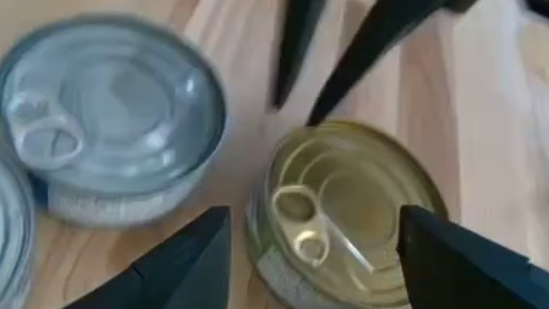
the point at (x=267, y=36) distance from the gold-lidded can at pixel (x=348, y=209) (cm)	13.0
the point at (x=244, y=205) → the point at (x=219, y=171) length (cm)	1.9
the gold-lidded can at pixel (x=348, y=209) distance from lens (cm)	19.1
distant one of the point at (x=132, y=247), the point at (x=267, y=36)	point at (x=267, y=36)
